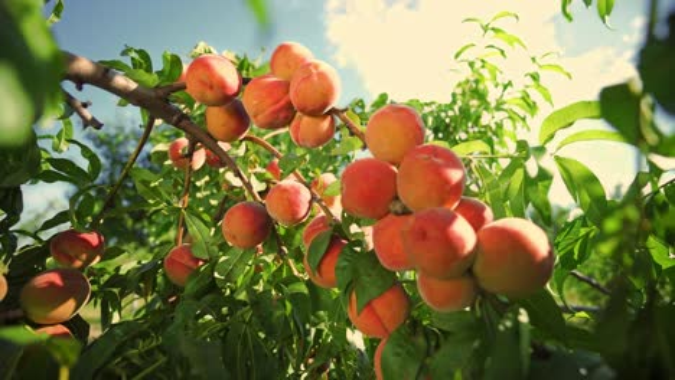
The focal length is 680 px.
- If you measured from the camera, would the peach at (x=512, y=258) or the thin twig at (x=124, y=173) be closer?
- The peach.
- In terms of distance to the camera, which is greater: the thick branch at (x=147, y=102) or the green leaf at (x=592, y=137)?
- The thick branch.
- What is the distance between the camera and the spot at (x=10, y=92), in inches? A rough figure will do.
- 13 in.
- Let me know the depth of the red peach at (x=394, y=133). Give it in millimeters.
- 690 mm.
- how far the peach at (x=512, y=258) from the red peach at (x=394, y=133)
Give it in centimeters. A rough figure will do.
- 19 cm.
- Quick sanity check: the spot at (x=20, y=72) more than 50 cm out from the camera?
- No.
